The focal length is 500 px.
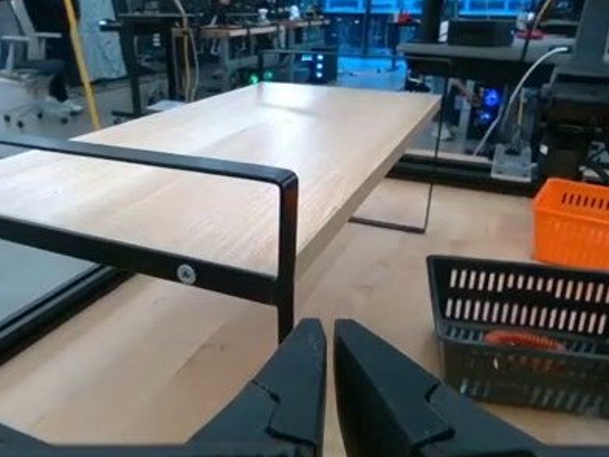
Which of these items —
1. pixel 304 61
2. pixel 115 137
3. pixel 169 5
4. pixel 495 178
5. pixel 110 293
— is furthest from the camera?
pixel 304 61

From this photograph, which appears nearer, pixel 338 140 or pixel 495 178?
pixel 338 140

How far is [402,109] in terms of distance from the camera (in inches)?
17.29

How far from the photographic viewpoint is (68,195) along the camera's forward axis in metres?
0.223

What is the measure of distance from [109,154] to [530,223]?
1.744ft

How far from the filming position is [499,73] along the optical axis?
41.15 inches

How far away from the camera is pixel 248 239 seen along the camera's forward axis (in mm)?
184

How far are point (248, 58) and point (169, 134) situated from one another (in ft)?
14.635

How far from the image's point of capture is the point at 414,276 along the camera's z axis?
46.7 centimetres

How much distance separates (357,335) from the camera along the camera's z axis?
0.095 metres

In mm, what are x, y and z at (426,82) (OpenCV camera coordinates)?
(290, -346, 1226)

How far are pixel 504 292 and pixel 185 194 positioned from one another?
262mm

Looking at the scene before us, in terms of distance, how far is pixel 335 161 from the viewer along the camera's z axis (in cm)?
28.3

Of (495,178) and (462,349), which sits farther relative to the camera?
(495,178)

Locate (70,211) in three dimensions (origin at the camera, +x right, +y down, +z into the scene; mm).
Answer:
(-98, -7, 205)

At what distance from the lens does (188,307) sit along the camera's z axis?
40.5 centimetres

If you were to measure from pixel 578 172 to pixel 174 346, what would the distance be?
564mm

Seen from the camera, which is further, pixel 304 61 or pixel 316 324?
pixel 304 61

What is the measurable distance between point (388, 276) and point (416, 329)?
0.272ft

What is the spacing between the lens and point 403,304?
42.1 centimetres

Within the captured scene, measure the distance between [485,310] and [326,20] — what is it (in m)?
4.423

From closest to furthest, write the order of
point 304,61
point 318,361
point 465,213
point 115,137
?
point 318,361
point 115,137
point 465,213
point 304,61

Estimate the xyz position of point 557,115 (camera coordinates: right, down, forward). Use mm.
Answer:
(312, -139, 642)
